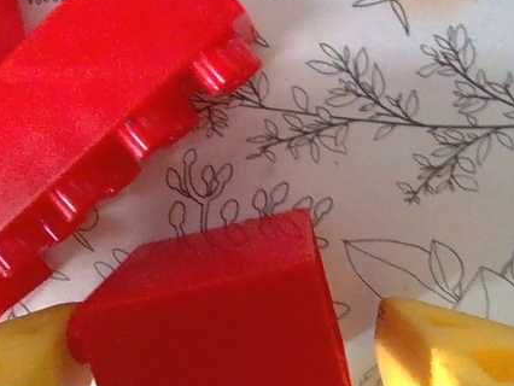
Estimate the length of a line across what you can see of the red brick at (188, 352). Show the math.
Actual size ≈ 3.8 cm
Endpoints: (91, 373), (337, 320)
Size in pixels = √((337 - 91)² + (373 - 320)²) = 252 px
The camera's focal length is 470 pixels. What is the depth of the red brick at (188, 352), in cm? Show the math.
Distance = focal length × actual size / size in pixels = 470 × 3.8 / 252 = 7.1 cm
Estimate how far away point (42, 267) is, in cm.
10.2
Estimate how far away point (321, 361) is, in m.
0.069
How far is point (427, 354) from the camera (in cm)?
7.1
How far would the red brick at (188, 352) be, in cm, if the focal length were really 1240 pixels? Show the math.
Distance = focal length × actual size / size in pixels = 1240 × 3.8 / 252 = 18.7 cm
